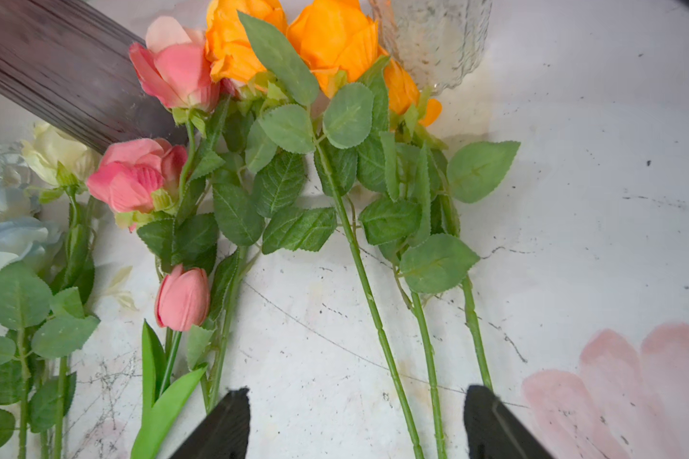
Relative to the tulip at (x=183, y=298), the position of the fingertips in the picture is lower.
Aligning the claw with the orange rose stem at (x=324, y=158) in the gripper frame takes 0.9in to the left and 0.9in up.
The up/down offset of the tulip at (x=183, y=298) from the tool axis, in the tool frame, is 2.3in down.
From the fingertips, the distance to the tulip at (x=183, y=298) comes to 7.0in.
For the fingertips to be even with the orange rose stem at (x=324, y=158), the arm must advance 6.3in.
